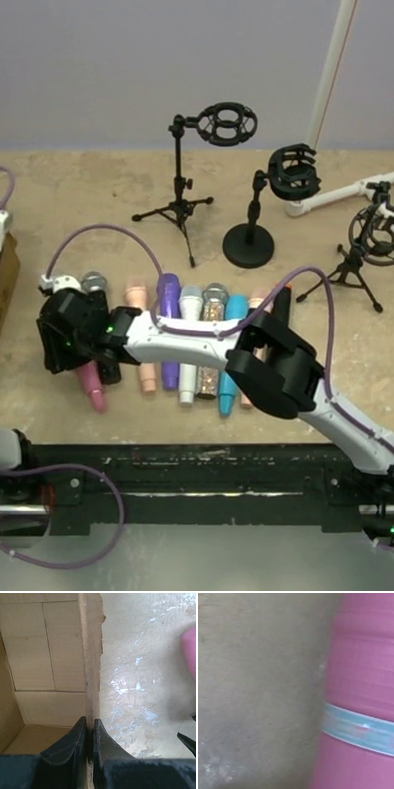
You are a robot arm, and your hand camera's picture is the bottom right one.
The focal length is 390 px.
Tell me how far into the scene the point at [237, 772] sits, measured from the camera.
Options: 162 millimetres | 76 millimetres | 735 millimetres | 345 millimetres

162 millimetres

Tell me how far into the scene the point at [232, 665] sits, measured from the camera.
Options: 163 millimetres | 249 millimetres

163 millimetres

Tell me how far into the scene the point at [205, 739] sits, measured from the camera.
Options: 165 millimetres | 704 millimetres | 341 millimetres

165 millimetres

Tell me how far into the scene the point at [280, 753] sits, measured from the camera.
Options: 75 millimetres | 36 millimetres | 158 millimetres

158 millimetres

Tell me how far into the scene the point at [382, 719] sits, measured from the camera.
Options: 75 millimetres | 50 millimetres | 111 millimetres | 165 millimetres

111 millimetres

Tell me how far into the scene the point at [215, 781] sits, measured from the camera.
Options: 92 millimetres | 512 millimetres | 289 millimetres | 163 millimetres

163 millimetres

